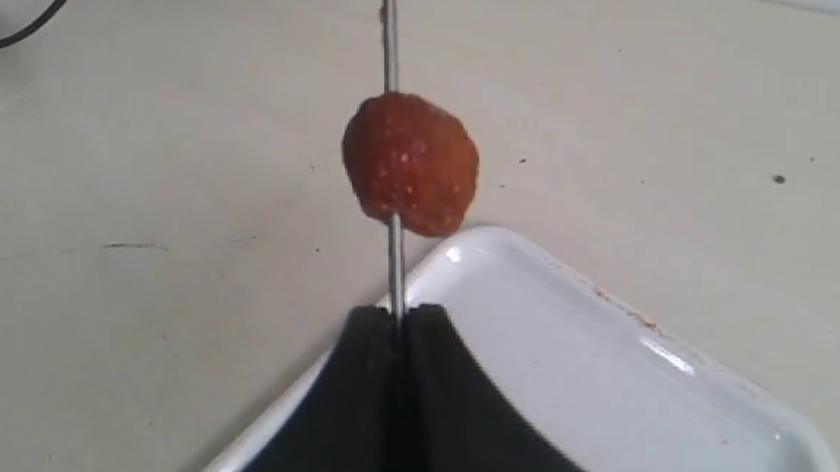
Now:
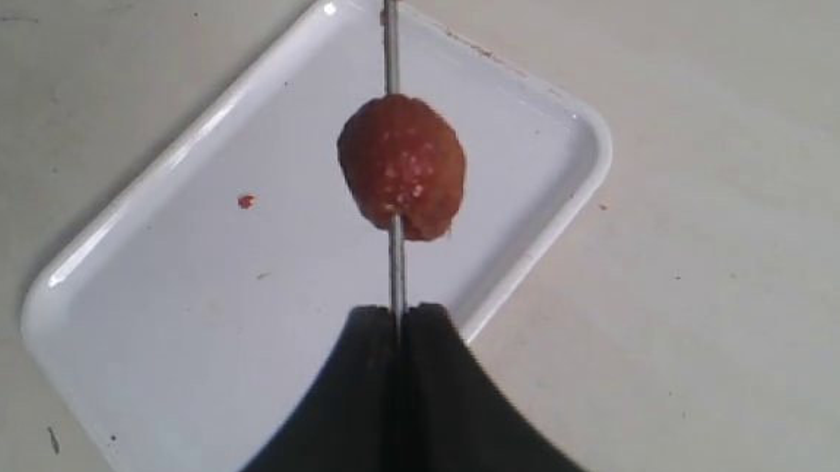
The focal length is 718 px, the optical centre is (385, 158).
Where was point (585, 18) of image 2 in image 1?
[781, 284]
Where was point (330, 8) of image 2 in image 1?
[458, 252]
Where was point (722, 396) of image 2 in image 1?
out of view
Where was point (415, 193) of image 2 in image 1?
moved
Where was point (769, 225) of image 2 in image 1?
out of view
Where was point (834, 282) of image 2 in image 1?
out of view
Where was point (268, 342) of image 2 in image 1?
out of view
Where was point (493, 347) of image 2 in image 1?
out of view
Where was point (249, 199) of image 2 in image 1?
out of view
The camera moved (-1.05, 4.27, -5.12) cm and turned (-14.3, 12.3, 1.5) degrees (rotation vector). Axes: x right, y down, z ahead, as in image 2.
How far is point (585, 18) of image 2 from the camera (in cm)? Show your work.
Same point in image 1: (781, 284)
Lens distortion: small
Without the rotation = (781, 284) rotated by (14.3, -12.3, -1.5) degrees = (596, 92)
Shift in y = 92 - 18 = 74 px
Pixels from centre = 92 - 158 = -66 px
Depth = (focal length * move down - pixels from centre * move ahead) / shift = (718 * 4.27 - (-66) * (-5.12)) / 74 = (3065.86 - 337.92) / 74 = 2727.94 / 74 = 36.9 cm
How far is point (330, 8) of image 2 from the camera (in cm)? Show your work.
Same point in image 1: (458, 252)
Lens distortion: small
Without the rotation = (458, 252) rotated by (14.3, -12.3, -1.5) degrees = (303, 71)
Shift in y = 71 - 8 = 63 px
Pixels from centre = 71 - 158 = -87 px
Depth = (focal length * move down - pixels from centre * move ahead) / shift = (718 * 4.27 - (-87) * (-5.12)) / 63 = (3065.86 - 445.44) / 63 = 2620.42 / 63 = 41.6 cm
